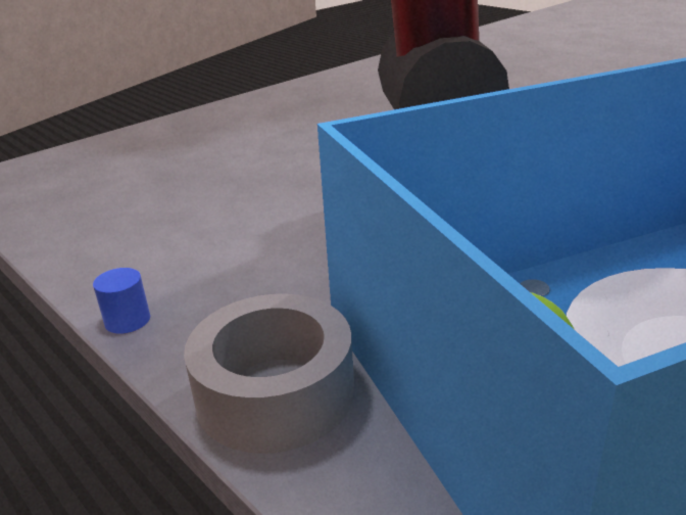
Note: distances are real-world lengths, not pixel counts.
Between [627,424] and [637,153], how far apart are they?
16.25 inches

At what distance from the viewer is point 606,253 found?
24.38 inches

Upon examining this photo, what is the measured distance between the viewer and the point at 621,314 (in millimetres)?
523

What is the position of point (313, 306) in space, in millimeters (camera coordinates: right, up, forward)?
(-21, -35, 493)

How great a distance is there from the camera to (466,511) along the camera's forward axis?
382 mm

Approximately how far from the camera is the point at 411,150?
0.501 metres

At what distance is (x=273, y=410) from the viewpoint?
0.419 metres

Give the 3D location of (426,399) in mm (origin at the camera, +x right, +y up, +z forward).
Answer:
(50, -84, 399)

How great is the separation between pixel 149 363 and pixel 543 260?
0.351 meters

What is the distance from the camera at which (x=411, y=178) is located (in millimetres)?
513

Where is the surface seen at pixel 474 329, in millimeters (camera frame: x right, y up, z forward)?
(63, -34, 319)

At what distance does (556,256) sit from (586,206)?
52 mm

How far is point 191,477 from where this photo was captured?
1437mm

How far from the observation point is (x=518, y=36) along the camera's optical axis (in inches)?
53.95

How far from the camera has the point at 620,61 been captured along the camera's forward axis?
1176 mm
